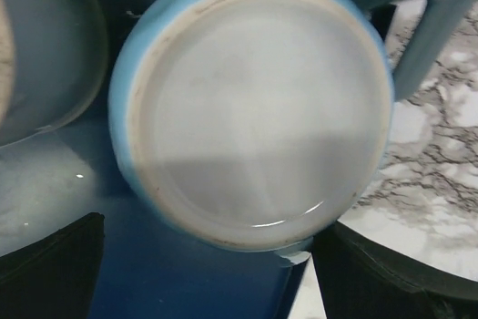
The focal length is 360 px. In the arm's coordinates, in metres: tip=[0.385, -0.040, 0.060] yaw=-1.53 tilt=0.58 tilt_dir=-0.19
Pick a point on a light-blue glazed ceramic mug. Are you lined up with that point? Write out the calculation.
Light-blue glazed ceramic mug: pixel (250, 100)
Going straight down, the gripper lands at: (195, 184)
Gap right in the picture ≈ 0.007 m
Gap up in the picture ≈ 0.054 m
Picture right, in the arm's axes = (cos(yaw), sin(yaw)) = (cos(-1.53), sin(-1.53)) = (0.041, -0.999)
Picture up, in the arm's axes = (-sin(yaw), cos(yaw)) = (0.999, 0.041)
Move = gap right × picture right + gap up × picture up = 0.007 × (0.041, -0.999) + 0.054 × (0.999, 0.041) = (0.054, -0.005) m
Goal = tip + move = (0.385, -0.040) + (0.054, -0.005) = (0.439, -0.045) m
Distance to move = √(0.054² + (-0.005)²) = 0.054 m
Lined up (within 0.02 m)? 0.054 ≥ 0.02, so no
